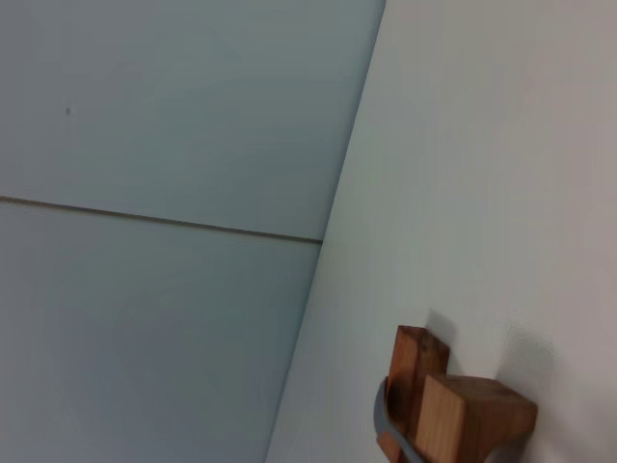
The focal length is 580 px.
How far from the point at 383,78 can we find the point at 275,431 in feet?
1.178

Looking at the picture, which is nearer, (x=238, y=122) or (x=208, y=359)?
(x=238, y=122)

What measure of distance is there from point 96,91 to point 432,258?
278 millimetres

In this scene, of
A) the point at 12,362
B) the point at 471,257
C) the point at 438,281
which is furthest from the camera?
the point at 12,362

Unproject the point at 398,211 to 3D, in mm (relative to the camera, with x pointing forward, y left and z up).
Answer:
(352, -51, 13)

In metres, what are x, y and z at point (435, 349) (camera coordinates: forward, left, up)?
(0.265, -0.055, -0.053)

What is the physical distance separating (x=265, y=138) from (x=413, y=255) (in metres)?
0.193

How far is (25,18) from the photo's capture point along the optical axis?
0.399m

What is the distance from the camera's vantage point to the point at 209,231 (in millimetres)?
488

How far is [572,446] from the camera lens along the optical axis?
184mm

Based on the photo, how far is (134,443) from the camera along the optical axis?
557 mm

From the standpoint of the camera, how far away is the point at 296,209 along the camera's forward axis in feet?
1.630

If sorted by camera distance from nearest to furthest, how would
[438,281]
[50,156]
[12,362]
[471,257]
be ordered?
[471,257] < [438,281] < [50,156] < [12,362]

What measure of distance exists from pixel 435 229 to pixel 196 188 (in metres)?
0.235

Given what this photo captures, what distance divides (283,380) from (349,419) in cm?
18.9

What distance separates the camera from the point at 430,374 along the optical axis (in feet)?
0.716

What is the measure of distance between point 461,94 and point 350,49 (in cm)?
18.0

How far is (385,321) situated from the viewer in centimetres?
34.6

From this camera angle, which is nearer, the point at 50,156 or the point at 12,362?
the point at 50,156

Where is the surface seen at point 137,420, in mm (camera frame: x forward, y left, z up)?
(547, 165, -174)

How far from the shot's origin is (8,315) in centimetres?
47.9

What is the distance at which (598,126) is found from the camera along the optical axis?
0.637 feet

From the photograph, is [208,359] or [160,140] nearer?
[160,140]
